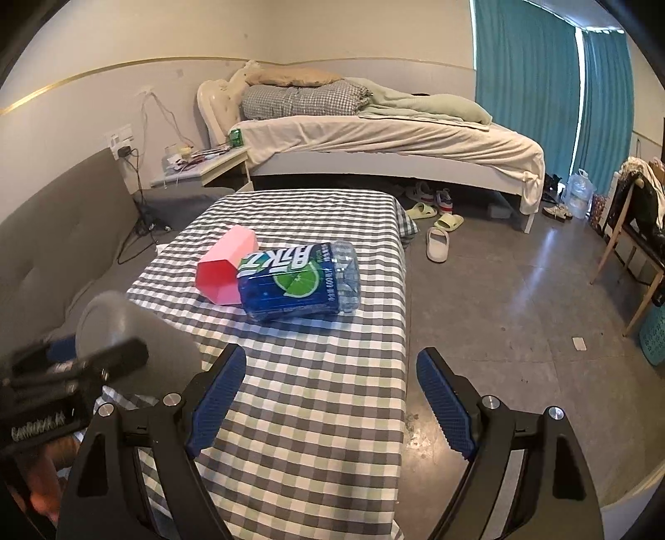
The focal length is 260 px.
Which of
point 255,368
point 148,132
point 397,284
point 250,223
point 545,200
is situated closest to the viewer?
point 255,368

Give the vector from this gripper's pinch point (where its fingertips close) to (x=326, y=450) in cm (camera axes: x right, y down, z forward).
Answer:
(-0.5, 9.1, 2.9)

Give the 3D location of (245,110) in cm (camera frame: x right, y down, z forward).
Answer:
(-60.3, -118.5, 144.4)

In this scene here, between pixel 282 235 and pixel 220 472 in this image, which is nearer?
pixel 220 472

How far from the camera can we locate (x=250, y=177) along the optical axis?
1578 mm

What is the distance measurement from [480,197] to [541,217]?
0.628 meters

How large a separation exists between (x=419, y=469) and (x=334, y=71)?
3185 millimetres

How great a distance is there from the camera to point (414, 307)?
37.50 inches

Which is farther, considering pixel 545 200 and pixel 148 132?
pixel 545 200

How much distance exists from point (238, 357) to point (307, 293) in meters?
0.120

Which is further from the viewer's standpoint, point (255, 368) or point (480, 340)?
point (480, 340)

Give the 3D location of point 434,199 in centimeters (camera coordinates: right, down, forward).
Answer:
(67.9, -51.9, 152.5)

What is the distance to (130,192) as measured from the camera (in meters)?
0.911

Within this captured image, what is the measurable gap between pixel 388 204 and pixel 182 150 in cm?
129.5

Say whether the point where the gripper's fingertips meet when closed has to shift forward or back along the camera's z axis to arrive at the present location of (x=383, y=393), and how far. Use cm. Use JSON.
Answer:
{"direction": "forward", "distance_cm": 6.4}

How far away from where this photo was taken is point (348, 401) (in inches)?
7.49

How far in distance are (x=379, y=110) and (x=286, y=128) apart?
0.687 m

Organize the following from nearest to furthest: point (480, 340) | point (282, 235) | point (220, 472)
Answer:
point (220, 472) → point (282, 235) → point (480, 340)

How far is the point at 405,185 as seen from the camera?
5.443ft

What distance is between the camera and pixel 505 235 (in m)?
1.322

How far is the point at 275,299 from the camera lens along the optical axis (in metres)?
0.225

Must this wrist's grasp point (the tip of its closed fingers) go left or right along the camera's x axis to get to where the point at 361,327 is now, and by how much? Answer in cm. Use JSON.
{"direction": "right", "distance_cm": 2.9}

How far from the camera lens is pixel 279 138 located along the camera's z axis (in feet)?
4.454

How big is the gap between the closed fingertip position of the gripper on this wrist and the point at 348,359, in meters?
0.100

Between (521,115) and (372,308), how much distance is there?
3.343m

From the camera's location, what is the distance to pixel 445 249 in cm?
117.3

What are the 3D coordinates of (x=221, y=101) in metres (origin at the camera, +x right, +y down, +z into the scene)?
(-0.735, -1.194, 1.299)
